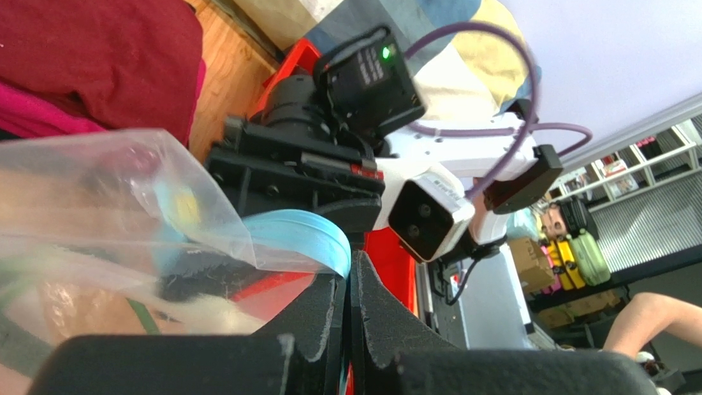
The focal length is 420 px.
Prompt: Along the viewing direction, how far away is the spot at pixel x=694, y=15?
Response: It's 86.4cm away.

Prompt: Along the viewing direction, how far away is the spot at pixel x=261, y=168?
Response: It's 22.4cm away.

Prompt: Along the viewing direction, how far away is the spot at pixel x=495, y=79?
Response: It's 74.8cm away.

Prompt: Along the viewing direction, how far away is the spot at pixel x=690, y=189?
Response: It's 371.9cm away.

Prompt: Along the viewing direction, how far away is the spot at pixel x=651, y=258?
Response: It's 358.4cm away.

Prompt: Along the viewing direction, how far away is the spot at pixel x=345, y=222?
Response: It's 23.5cm away.

